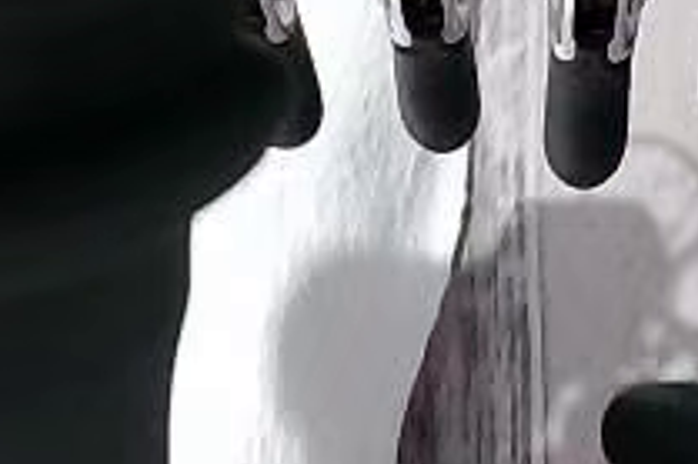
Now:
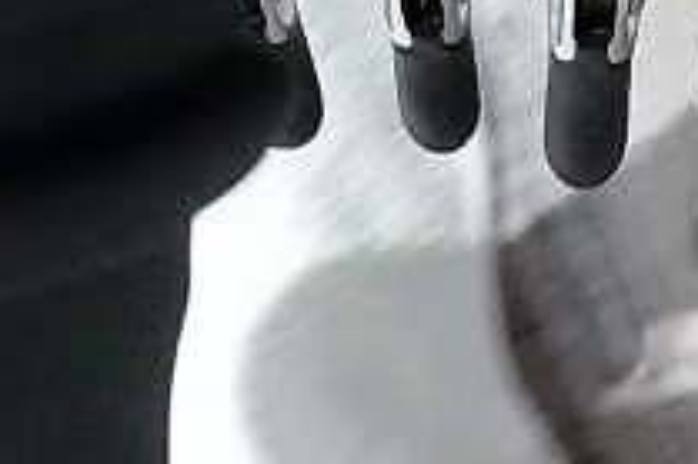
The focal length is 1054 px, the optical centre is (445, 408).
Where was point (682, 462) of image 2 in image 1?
out of view
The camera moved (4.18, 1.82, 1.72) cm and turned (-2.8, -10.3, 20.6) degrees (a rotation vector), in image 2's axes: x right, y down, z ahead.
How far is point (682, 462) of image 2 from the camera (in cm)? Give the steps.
Match in image 1: out of view, so can't triangulate
Depth by eye ~ 57.8 cm
